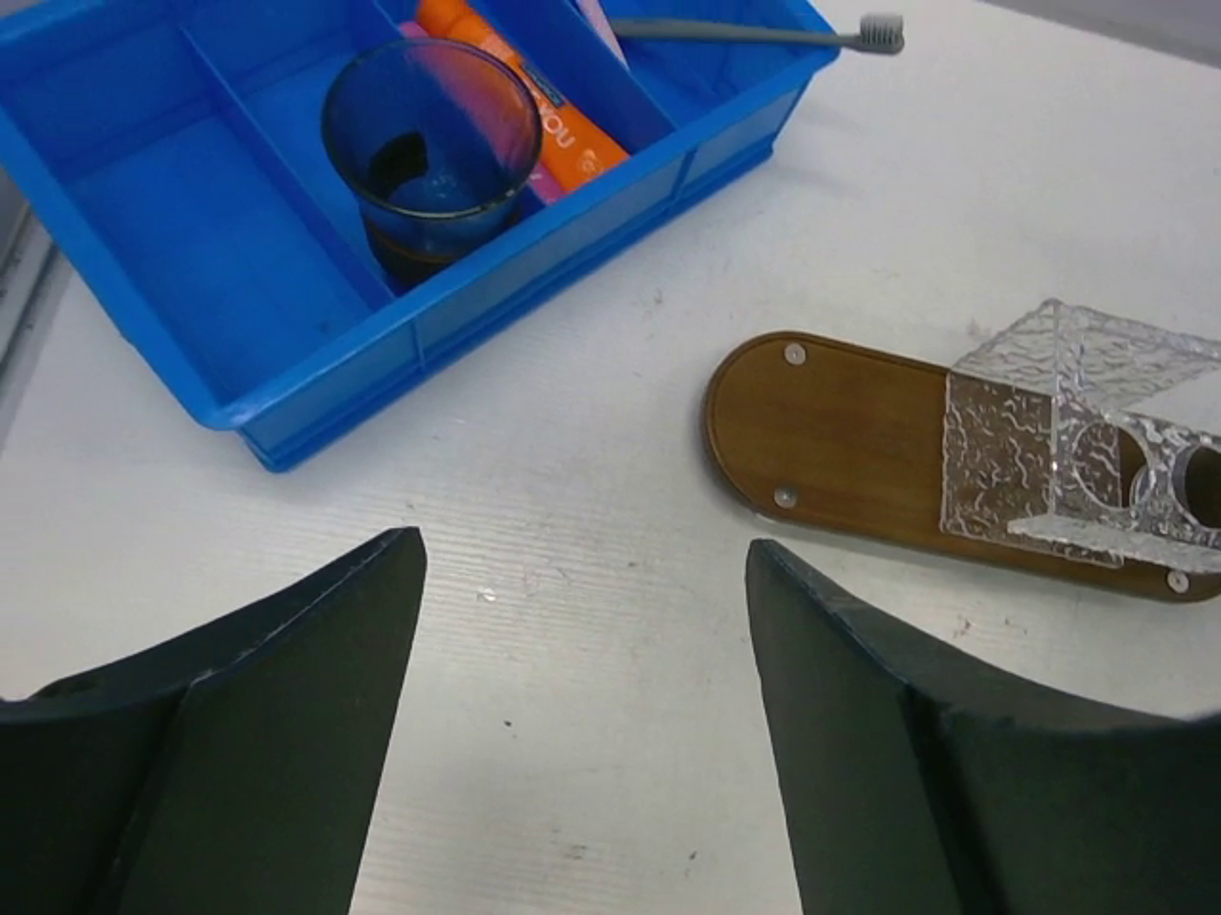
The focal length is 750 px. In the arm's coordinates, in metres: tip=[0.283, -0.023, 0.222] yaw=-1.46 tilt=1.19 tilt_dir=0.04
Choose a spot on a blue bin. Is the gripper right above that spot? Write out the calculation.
Blue bin: pixel (163, 142)
Where the gripper would land: (517, 633)
Gap right in the picture ≈ -0.192 m
Gap up in the picture ≈ 0.237 m
Picture right, in the arm's axes = (cos(yaw), sin(yaw)) = (cos(-1.46), sin(-1.46)) = (0.111, -0.994)
Picture up, in the arm's axes = (-sin(yaw), cos(yaw)) = (0.994, 0.111)
Move = gap right × picture right + gap up × picture up = -0.192 × (0.111, -0.994) + 0.237 × (0.994, 0.111) = (0.214, 0.217) m
New position = tip + move = (0.283, -0.023) + (0.214, 0.217) = (0.497, 0.194) m
Length of the move = √(0.214² + 0.217²) = 0.305 m
Lined up (within 0.02 m)? 0.305 ≥ 0.02, so no
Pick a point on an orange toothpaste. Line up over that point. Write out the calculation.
Orange toothpaste: pixel (579, 151)
Where the gripper would land: (517, 633)
Gap right in the picture ≈ 0.019 m
Gap up in the picture ≈ 0.249 m
Picture right, in the arm's axes = (cos(yaw), sin(yaw)) = (cos(-1.46), sin(-1.46)) = (0.111, -0.994)
Picture up, in the arm's axes = (-sin(yaw), cos(yaw)) = (0.994, 0.111)
Move = gap right × picture right + gap up × picture up = 0.019 × (0.111, -0.994) + 0.249 × (0.994, 0.111) = (0.250, 0.009) m
New position = tip + move = (0.283, -0.023) + (0.250, 0.009) = (0.533, -0.014) m
Length of the move = √(0.250² + 0.009²) = 0.250 m
Lined up to begin with (within 0.02 m)? 0.250 ≥ 0.02, so no
